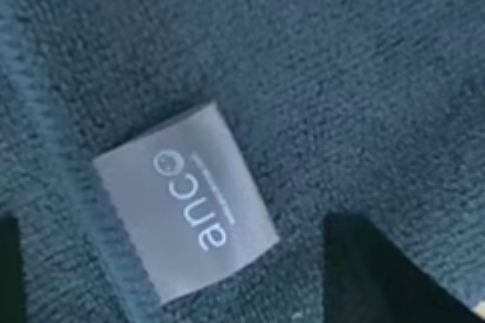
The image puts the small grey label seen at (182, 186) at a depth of 142 millimetres.
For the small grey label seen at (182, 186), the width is 24 millimetres.
